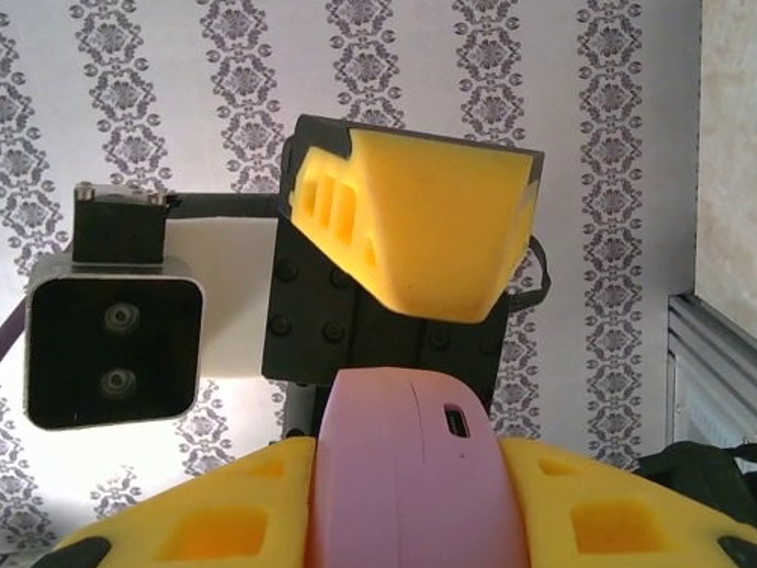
How far into the scene is the pink case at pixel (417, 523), counting from the camera (centimetres)? Digits only.
6.8
